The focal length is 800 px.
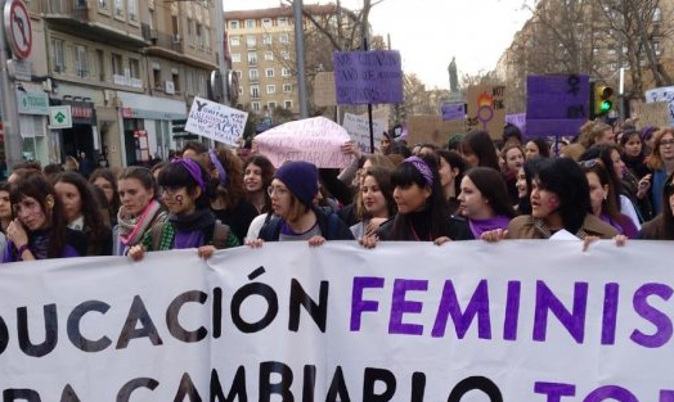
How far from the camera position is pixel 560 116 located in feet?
34.3

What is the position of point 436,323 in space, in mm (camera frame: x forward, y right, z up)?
(3295, 418, -510)

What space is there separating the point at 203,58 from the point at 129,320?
51856 mm

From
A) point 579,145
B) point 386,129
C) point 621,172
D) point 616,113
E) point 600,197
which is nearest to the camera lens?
point 600,197

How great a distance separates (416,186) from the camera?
404 cm

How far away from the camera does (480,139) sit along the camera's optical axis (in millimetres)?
6801

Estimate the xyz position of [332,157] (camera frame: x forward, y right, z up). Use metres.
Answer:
(9.14, -0.04, 0.50)

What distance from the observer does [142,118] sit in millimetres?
44042

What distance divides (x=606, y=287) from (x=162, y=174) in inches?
91.9

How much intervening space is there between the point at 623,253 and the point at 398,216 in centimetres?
134

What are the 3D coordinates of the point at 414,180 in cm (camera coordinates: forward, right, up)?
(403, 40, 10)

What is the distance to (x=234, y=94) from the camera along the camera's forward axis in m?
23.7

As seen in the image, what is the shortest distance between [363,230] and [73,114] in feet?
105

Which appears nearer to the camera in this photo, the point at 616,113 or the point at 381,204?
the point at 381,204

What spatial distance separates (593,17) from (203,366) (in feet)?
116

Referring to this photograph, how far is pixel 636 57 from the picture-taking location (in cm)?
3172

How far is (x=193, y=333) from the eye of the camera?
11.7ft

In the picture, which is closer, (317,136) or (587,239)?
(587,239)

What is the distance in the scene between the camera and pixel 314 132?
29.9ft

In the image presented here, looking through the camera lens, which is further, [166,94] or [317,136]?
[166,94]

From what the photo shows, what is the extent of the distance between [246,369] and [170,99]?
47.0 metres

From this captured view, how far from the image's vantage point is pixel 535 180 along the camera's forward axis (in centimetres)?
371

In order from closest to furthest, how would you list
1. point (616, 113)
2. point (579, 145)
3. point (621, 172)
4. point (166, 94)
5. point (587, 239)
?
point (587, 239) < point (621, 172) < point (579, 145) < point (616, 113) < point (166, 94)
